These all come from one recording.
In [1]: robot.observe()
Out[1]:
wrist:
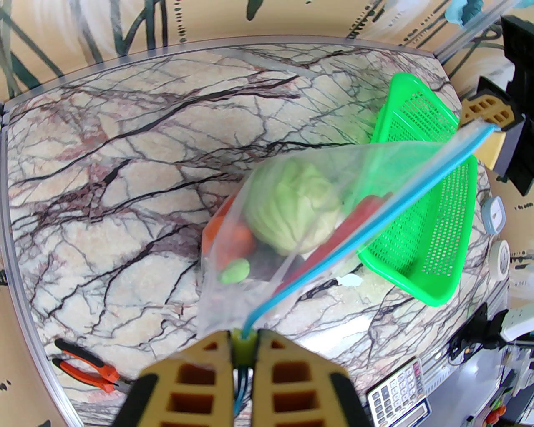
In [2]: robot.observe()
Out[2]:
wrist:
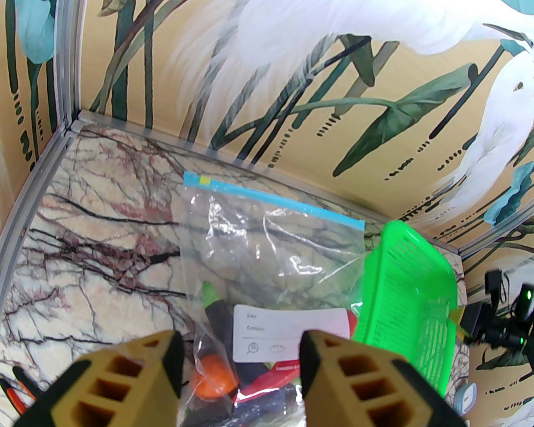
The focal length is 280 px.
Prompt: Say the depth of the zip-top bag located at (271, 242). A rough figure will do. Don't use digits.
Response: four hundred thirty-six millimetres

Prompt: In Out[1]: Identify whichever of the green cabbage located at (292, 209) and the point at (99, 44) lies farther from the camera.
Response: the point at (99, 44)

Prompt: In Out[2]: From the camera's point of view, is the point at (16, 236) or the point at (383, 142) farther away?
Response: the point at (383, 142)

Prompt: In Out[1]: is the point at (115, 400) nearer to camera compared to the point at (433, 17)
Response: yes

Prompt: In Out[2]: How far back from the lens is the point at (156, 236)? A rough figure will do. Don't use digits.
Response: three hundred sixty-seven millimetres

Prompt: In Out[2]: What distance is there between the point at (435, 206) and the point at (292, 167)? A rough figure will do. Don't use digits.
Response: three hundred ninety-three millimetres

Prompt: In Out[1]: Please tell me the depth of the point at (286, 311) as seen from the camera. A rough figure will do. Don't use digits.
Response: three hundred seventy-eight millimetres

